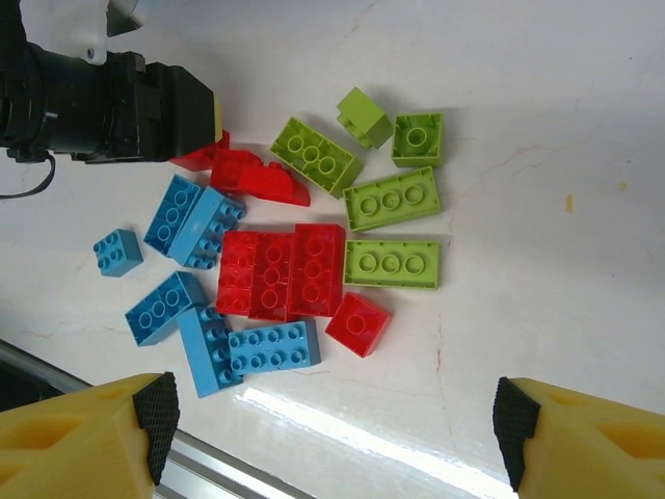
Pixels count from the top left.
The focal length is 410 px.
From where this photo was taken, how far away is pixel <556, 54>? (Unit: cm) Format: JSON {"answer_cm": 26.5}
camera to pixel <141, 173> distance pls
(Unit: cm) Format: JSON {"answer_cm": 38.4}
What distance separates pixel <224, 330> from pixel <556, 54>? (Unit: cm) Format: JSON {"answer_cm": 30.4}
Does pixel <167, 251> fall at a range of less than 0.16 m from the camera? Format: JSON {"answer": false}
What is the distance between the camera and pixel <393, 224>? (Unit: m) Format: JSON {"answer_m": 0.281}
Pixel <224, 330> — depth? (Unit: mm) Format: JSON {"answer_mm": 318}
